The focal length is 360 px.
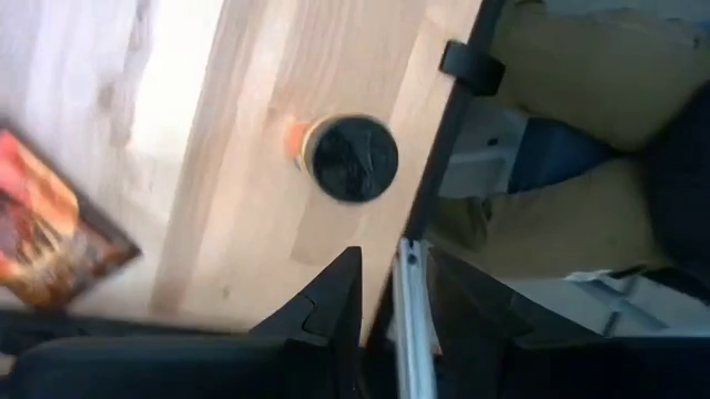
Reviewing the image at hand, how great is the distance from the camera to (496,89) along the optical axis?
30.7 cm

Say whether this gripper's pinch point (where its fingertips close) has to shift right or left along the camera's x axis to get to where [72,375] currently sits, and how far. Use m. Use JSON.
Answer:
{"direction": "left", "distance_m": 0.039}

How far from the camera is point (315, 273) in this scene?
0.305 metres

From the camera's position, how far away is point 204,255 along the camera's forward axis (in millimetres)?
275

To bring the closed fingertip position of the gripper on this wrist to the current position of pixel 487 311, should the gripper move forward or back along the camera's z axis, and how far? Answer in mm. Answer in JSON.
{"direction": "back", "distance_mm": 45}

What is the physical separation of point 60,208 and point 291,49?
18.8 cm

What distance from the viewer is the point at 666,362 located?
0.034 metres

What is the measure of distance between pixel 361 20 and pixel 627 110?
0.337 m

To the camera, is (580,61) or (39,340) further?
(580,61)

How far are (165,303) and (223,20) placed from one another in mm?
212

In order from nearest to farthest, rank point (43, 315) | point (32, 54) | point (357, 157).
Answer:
1. point (357, 157)
2. point (32, 54)
3. point (43, 315)

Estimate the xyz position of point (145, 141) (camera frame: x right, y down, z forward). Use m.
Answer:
(-0.146, -0.042, 0.245)

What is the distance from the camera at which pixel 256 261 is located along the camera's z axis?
11.34 inches

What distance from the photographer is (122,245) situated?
25.5 cm

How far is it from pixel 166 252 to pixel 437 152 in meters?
0.229

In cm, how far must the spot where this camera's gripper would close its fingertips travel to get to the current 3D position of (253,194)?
18.9

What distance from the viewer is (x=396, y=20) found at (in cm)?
27.1

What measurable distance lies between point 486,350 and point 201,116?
0.245 metres

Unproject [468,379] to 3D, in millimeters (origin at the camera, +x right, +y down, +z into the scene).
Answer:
(23, 36, 73)

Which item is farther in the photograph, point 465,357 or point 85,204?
point 85,204

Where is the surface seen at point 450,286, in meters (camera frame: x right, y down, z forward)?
(0.021, 0.019, 0.080)

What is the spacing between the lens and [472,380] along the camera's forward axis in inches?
2.82

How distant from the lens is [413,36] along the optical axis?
0.911ft

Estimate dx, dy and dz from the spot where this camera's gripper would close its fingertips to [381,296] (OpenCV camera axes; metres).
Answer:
(0.011, 0.067, 0.219)

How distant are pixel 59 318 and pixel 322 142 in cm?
23.5

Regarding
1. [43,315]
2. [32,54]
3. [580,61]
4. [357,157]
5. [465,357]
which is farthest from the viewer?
[580,61]
